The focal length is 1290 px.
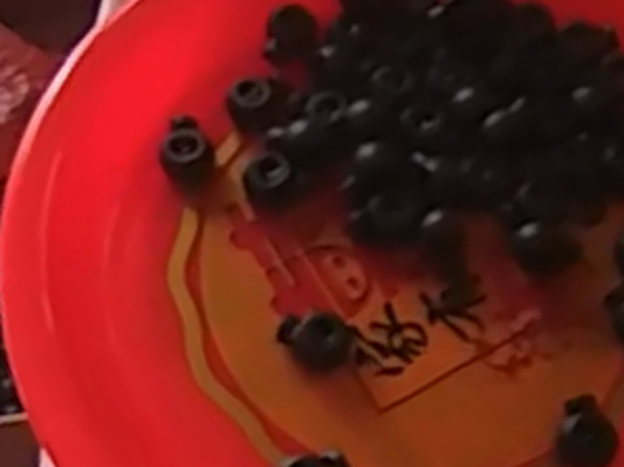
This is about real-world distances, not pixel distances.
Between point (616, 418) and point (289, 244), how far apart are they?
0.117 m

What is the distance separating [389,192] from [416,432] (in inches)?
3.04

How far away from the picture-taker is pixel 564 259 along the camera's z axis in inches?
16.46

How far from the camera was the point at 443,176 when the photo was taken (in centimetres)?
41.8

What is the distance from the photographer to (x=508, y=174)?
1.385 ft

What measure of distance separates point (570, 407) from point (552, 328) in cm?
2.9

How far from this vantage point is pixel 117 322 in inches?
15.66

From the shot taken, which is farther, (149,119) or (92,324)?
(149,119)

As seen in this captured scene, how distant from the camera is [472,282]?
414mm

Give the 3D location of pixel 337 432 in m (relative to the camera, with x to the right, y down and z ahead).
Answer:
(0.008, 0.060, 0.391)

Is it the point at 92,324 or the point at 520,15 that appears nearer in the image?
the point at 92,324

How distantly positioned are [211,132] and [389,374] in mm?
104

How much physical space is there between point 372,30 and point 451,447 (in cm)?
14.9

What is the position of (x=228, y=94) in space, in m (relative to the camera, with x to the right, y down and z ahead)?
(-0.028, -0.047, 0.437)

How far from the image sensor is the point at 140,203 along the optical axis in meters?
0.423

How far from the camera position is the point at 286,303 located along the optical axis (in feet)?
1.355

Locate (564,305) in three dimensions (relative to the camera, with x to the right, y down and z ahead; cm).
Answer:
(8.1, 2.3, 41.2)

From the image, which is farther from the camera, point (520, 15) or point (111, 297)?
point (520, 15)

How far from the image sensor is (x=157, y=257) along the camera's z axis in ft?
1.365

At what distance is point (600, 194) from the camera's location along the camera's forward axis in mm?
426

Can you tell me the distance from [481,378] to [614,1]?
14.8 centimetres
